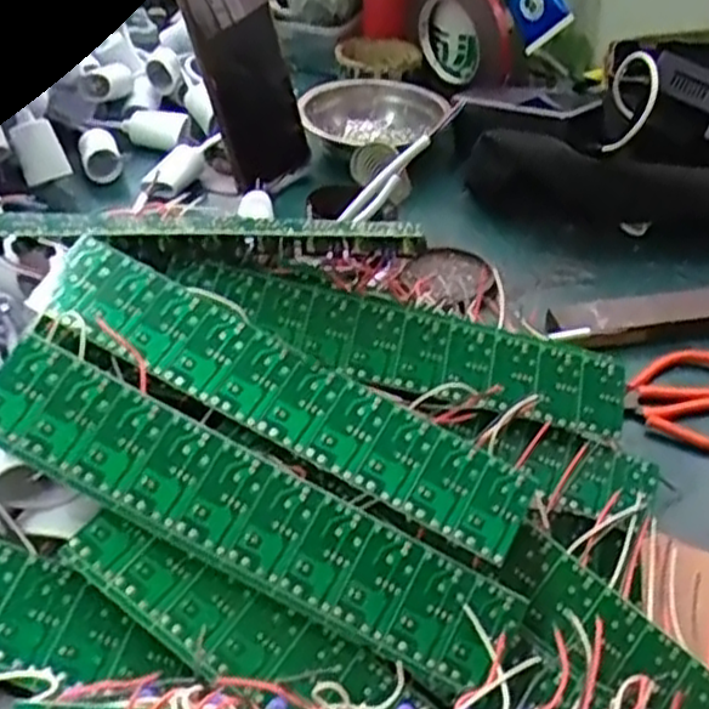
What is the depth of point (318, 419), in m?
0.314
